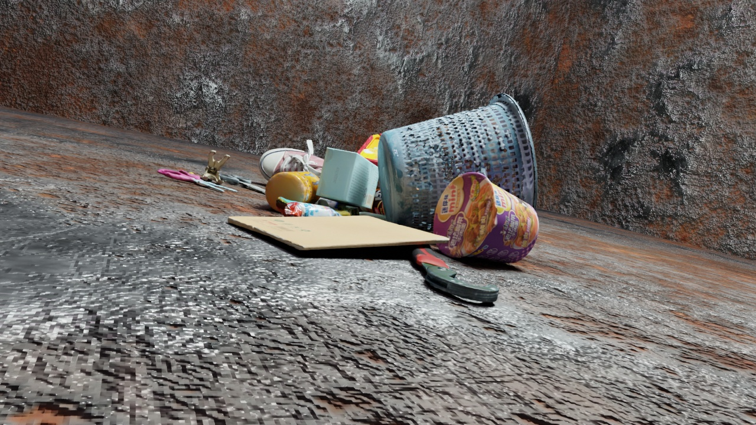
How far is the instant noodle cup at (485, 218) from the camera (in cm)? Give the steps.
Opposite edges: (433, 220), (538, 220)
Physical size across the view ≈ 13.4 cm
Size in the image = 538 − 433 = 105 px
Focal length ≈ 540 px
Distance from the camera = focal length × physical size ÷ size in the image = 540 × 13.4 ÷ 105 = 68.9 cm
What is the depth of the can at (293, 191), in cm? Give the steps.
Opposite edges: (265, 196), (318, 196)
Physical size across the view ≈ 8.0 cm
Size in the image = 318 − 265 = 53 px
Distance from the camera = focal length × physical size ÷ size in the image = 540 × 8.0 ÷ 53 = 81.5 cm
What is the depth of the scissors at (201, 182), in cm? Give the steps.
Opposite edges: (157, 169), (237, 191)
Physical size across the view ≈ 13.5 cm
Size in the image = √((237 − 157)² + (191 − 169)²) = 83 px
Distance from the camera = focal length × physical size ÷ size in the image = 540 × 13.5 ÷ 83 = 87.8 cm
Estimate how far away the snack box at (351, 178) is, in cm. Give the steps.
Opposite edges: (322, 171), (377, 185)
Physical size across the view ≈ 9.2 cm
Size in the image = √((377 − 322)² + (185 − 171)²) = 57 px
Distance from the camera = focal length × physical size ÷ size in the image = 540 × 9.2 ÷ 57 = 87.2 cm
